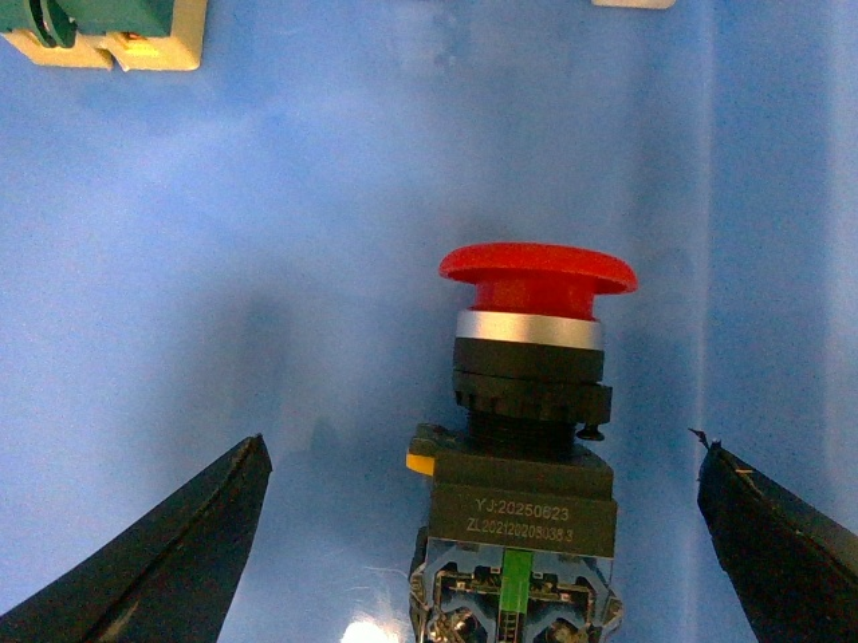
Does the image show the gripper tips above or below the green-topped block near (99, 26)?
In the image, the gripper tips are below the green-topped block near (99, 26).
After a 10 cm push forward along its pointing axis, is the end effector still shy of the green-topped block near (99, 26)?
No
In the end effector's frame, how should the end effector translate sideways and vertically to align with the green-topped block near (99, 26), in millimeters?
The gripper should go 81 mm left and 69 mm up.
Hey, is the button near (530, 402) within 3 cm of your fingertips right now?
Yes
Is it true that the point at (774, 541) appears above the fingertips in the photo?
No.
